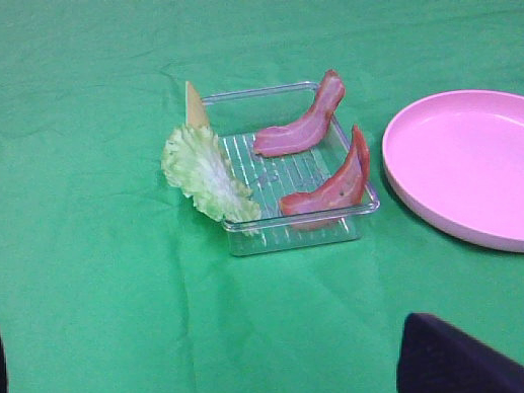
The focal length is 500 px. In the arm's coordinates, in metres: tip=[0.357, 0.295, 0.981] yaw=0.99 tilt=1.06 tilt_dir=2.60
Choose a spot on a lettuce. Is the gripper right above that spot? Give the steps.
Lettuce: pixel (196, 166)
Spot straight below the gripper: below the image
Error right in the image ≈ -0.012 m
Error up in the image ≈ 0.264 m
Image right, in the arm's axes = (cos(yaw), sin(yaw)) = (cos(0.99), sin(0.99)) = (0.549, 0.836)
Image up, in the arm's axes = (-sin(yaw), cos(yaw)) = (-0.836, 0.549)
Move = error right × image right + error up × image up = -0.012 × (0.549, 0.836) + 0.264 × (-0.836, 0.549) = (-0.227, 0.135) m
Target = tip + move = (0.357, 0.295) + (-0.227, 0.135) = (0.130, 0.430) m
Distance to move = √((-0.227)² + 0.135²) = 0.264 m
Lined up (within 0.02 m)? 0.264 ≥ 0.02, so no
